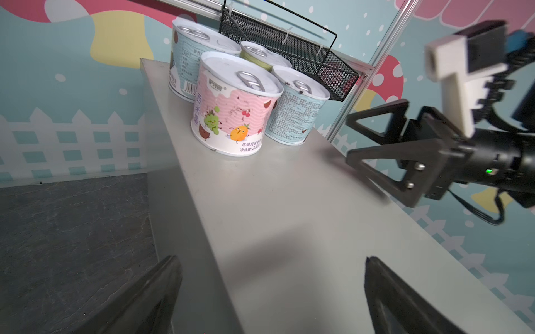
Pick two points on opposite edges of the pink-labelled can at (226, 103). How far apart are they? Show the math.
Actual size: about 6.3 cm
Edges: (196, 92), (267, 120)
Size in pixels = sqrt((267 - 196)^2 + (120 - 92)^2) = 76 px
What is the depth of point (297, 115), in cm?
20.9
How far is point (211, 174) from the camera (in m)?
0.15
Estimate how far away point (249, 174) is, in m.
0.17
